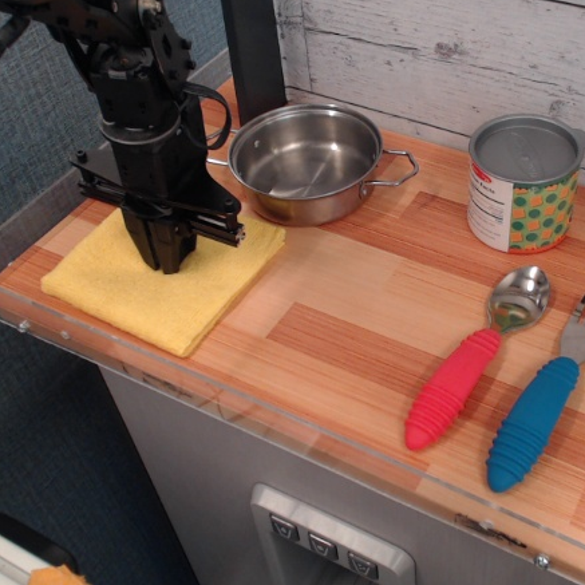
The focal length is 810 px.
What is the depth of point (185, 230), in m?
0.465
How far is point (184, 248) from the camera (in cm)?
47.0
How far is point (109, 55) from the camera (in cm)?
39.8
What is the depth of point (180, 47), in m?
0.411
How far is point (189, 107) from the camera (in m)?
0.438
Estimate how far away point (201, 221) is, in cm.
46.1
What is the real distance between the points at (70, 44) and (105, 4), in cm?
5.3
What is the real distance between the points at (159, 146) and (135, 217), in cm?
5.9
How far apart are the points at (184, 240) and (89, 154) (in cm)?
7.4
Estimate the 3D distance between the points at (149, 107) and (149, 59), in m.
0.023
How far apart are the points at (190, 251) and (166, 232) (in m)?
0.038
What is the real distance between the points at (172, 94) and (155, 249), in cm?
11.7
